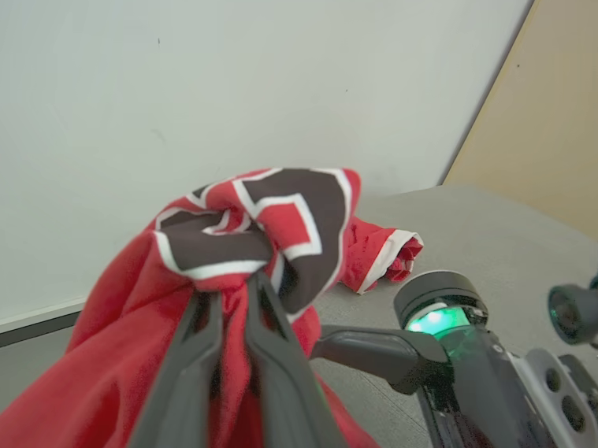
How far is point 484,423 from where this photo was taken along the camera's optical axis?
141 mm

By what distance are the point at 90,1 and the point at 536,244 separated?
99.9 cm

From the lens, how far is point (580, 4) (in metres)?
1.485

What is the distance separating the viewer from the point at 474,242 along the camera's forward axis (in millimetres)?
871

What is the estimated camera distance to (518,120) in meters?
1.660

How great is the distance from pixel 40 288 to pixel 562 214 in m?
1.742

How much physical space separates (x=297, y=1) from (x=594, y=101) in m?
1.215

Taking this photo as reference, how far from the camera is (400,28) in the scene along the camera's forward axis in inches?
43.86

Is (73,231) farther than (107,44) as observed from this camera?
Yes

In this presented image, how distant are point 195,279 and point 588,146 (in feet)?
5.879

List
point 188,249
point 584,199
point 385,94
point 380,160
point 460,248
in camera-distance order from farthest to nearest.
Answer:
point 584,199, point 380,160, point 385,94, point 460,248, point 188,249

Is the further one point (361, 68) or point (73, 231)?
point (361, 68)

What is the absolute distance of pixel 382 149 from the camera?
1361mm

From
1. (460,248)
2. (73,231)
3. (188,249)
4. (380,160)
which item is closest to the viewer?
(188,249)

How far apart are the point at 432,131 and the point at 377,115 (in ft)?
1.373

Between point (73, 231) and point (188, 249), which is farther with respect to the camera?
point (73, 231)

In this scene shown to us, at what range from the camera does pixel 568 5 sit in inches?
59.35

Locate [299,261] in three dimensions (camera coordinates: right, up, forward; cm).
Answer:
(0.0, -1.0, 10.1)

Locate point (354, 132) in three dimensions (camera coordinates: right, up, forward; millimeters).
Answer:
(155, 267, 1199)

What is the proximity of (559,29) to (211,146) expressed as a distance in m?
1.393

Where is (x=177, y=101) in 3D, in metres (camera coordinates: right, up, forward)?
(-0.231, 0.236, 0.722)

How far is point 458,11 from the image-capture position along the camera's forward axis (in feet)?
4.188

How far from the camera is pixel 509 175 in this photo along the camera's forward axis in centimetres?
170.2
